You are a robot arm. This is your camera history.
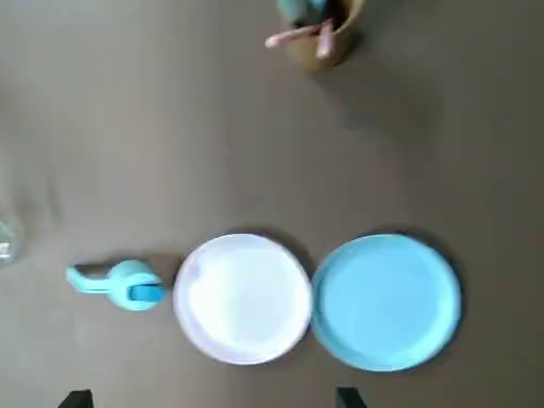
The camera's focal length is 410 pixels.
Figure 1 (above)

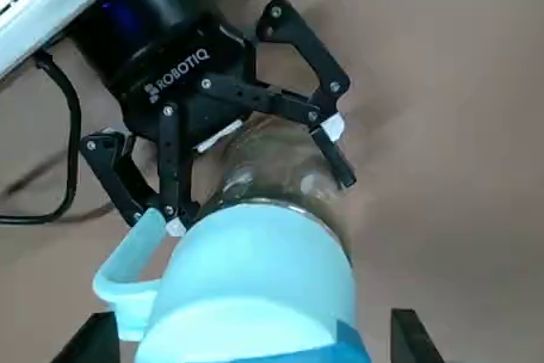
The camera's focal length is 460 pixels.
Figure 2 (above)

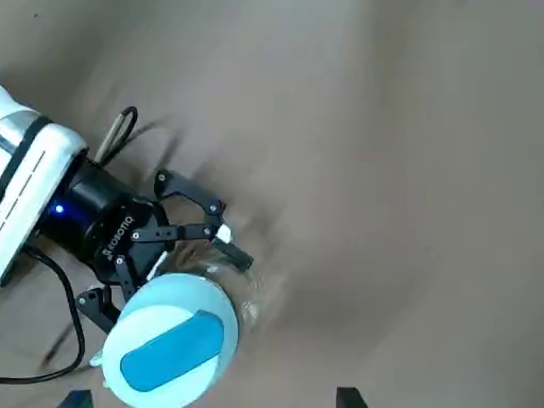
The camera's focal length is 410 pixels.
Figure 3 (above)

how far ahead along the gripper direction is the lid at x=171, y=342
about 1.7 in
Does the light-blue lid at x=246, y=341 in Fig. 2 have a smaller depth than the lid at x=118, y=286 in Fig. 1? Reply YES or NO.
YES
